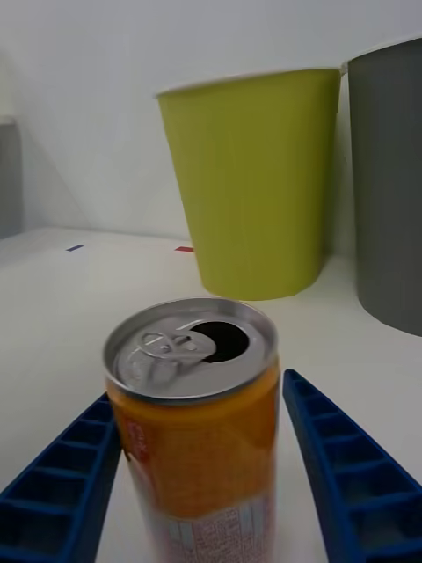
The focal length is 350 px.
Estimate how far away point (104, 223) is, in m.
0.732
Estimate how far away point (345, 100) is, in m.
0.397
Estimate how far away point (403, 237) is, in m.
0.281
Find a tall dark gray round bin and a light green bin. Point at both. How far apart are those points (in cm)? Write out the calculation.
Tall dark gray round bin: at (386, 97), depth ≈ 24.6 cm
Light green bin: at (252, 179), depth ≈ 33.6 cm
Offset across the image ≈ 9.1 cm
Depth offset = 33.6 - 24.6 = 9.0 cm
Distance = sqrt(offset across the image^2 + depth offset^2) = sqrt(9.1^2 + 9.0^2) = 12.8 cm
